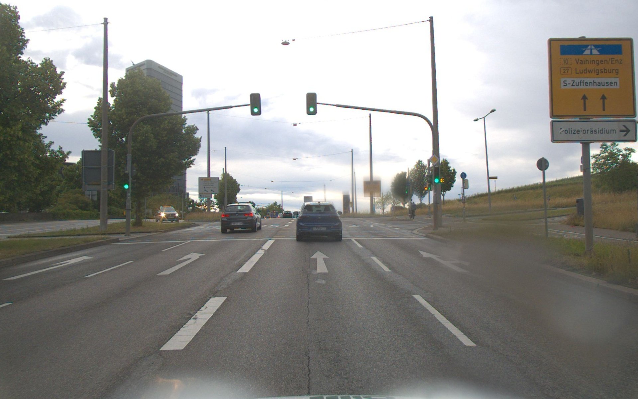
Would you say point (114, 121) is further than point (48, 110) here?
Yes

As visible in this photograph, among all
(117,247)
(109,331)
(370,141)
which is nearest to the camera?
(109,331)

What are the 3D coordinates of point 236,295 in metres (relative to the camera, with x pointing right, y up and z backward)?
(-1.42, -1.52, -8.64)

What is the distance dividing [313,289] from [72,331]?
13.1 feet

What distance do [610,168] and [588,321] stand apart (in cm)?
5676

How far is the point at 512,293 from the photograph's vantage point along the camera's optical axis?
886 centimetres

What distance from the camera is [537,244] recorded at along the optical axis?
15145mm

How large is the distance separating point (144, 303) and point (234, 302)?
4.56 feet

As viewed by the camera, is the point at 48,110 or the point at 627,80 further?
the point at 48,110

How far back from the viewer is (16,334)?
6335 millimetres

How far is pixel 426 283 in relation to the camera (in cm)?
994

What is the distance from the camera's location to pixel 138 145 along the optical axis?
106 ft

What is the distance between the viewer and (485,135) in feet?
154

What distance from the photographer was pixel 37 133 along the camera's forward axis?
63.0 ft

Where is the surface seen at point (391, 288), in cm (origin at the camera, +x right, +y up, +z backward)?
(117, -154, -936)

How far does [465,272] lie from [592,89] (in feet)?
17.2

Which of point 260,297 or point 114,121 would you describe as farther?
point 114,121

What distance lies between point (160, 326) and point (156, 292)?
8.65 feet

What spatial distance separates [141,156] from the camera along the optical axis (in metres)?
32.8

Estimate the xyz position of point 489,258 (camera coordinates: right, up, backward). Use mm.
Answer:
(4365, -1553, -14117)

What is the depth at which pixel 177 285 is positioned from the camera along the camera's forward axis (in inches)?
396

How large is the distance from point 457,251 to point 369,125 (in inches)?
1883

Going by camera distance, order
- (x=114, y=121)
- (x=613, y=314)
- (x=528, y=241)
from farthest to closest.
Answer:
(x=114, y=121)
(x=528, y=241)
(x=613, y=314)
